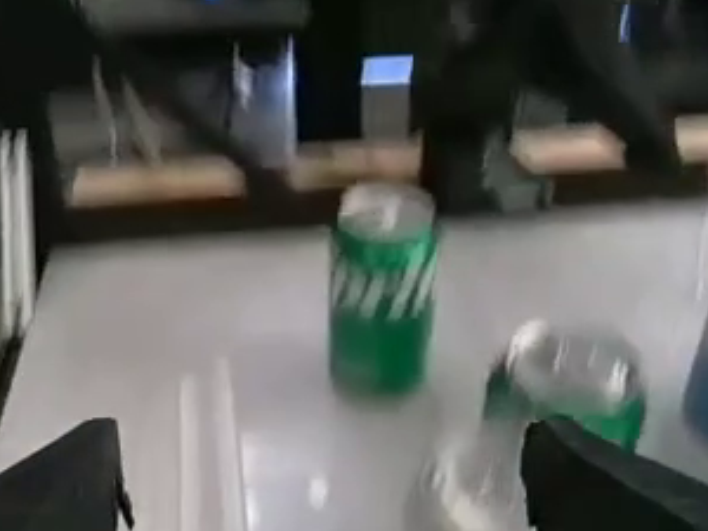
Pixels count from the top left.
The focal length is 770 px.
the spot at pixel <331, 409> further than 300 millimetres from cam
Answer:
yep
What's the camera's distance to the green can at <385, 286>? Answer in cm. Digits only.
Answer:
43.8
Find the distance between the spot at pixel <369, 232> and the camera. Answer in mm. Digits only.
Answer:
433
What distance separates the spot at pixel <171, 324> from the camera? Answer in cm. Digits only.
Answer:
56.0
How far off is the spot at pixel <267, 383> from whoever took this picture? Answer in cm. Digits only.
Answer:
50.4
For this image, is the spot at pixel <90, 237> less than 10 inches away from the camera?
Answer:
nope
